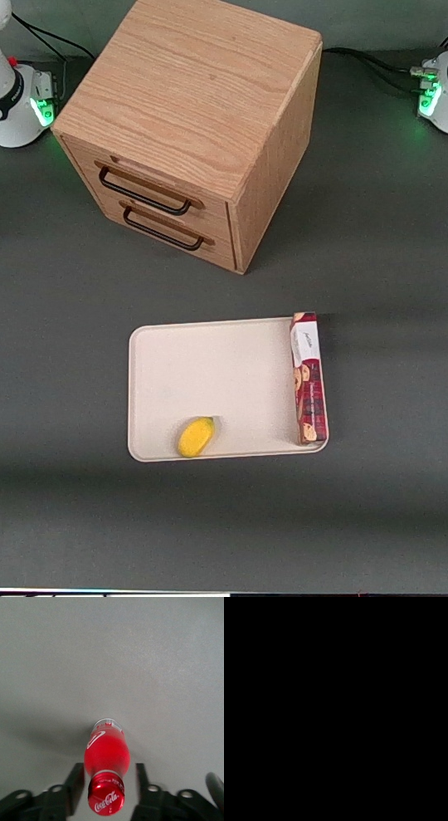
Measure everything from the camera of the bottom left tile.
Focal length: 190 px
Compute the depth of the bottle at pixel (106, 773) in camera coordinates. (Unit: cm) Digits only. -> 12.9
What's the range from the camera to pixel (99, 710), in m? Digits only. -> 0.304
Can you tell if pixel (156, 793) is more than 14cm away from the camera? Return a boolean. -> False
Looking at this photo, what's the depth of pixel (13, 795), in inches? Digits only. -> 4.0
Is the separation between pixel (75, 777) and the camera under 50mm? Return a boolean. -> False
